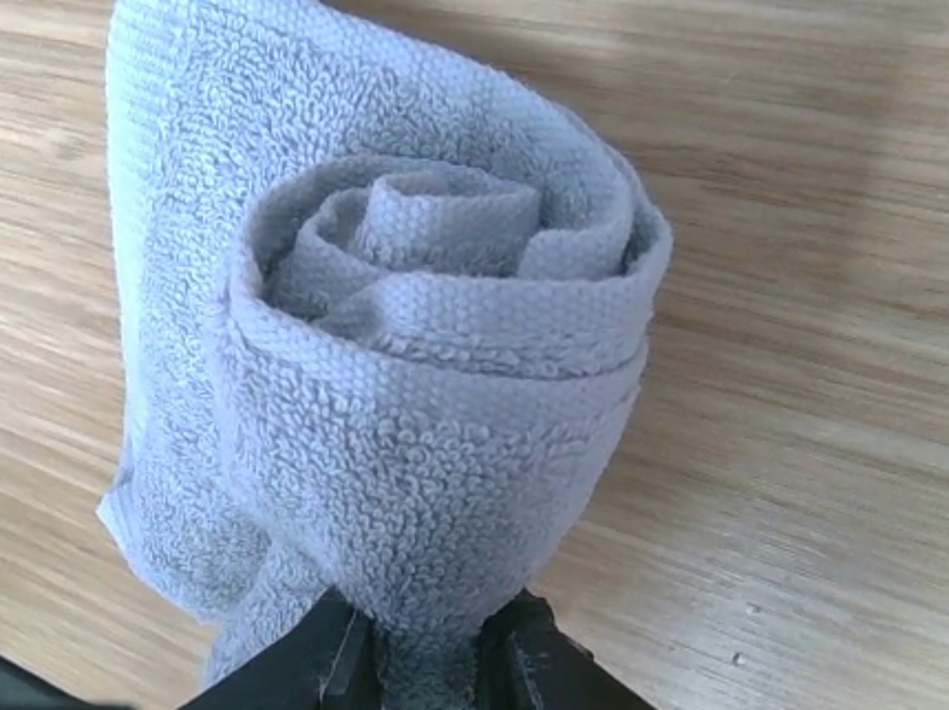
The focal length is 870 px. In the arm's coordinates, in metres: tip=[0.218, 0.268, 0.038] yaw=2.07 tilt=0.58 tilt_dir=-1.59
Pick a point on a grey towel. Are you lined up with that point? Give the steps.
Grey towel: pixel (347, 298)
Where the gripper would land: (501, 499)
Offset right in the image ≈ -0.002 m
Offset up in the image ≈ 0.058 m
Image right, in the arm's axes = (cos(yaw), sin(yaw)) = (cos(2.07), sin(2.07)) = (-0.479, 0.878)
Image up, in the arm's axes = (-sin(yaw), cos(yaw)) = (-0.878, -0.479)
Move = offset right × image right + offset up × image up = -0.002 × (-0.479, 0.878) + 0.058 × (-0.878, -0.479) = (-0.050, -0.030) m
Target = tip + move = (0.218, 0.268) + (-0.050, -0.030) = (0.168, 0.238) m
Length of the move = √((-0.050)² + (-0.030)²) = 0.058 m
Lined up (within 0.02 m)? 0.058 ≥ 0.02, so no
